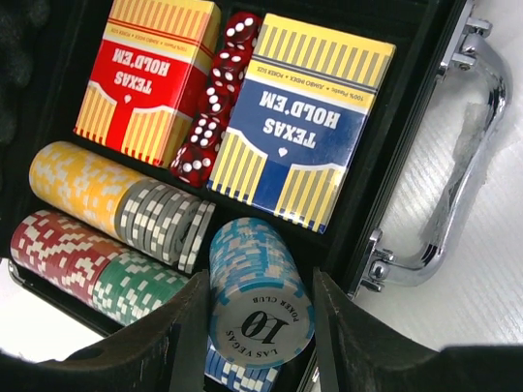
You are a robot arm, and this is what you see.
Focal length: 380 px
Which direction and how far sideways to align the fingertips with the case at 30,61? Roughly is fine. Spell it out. left by one hundred thirty-eight millimetres
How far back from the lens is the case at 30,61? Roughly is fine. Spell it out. two hundred nineteen millimetres
